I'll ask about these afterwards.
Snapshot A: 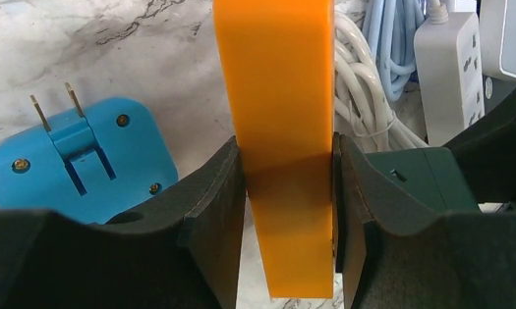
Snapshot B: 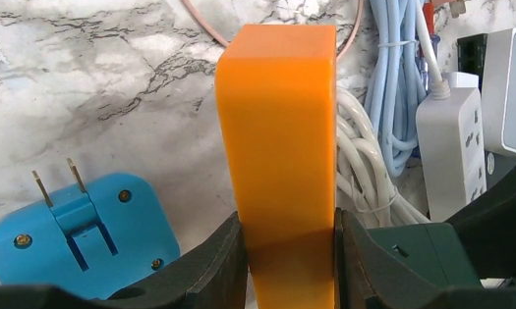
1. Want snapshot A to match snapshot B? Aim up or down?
up
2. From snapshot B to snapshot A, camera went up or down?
down
